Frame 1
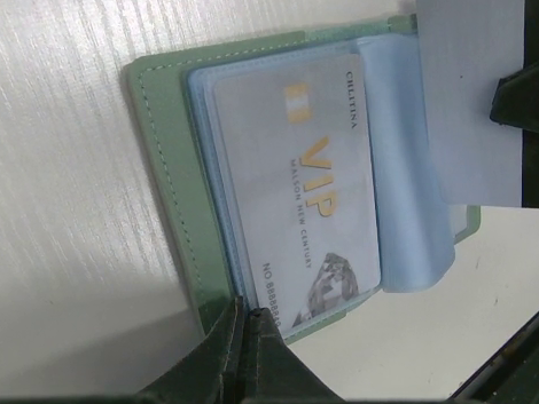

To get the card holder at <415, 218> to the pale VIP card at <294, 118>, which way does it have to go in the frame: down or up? Up
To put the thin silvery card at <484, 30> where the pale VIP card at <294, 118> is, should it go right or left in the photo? Left
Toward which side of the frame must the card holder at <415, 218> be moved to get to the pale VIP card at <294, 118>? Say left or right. Left
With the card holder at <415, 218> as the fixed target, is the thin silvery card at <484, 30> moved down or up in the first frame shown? Down
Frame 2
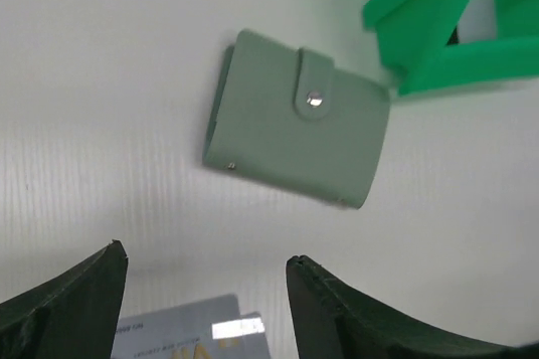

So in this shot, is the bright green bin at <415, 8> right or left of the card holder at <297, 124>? Right
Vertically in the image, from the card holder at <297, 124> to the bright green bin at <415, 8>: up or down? Up
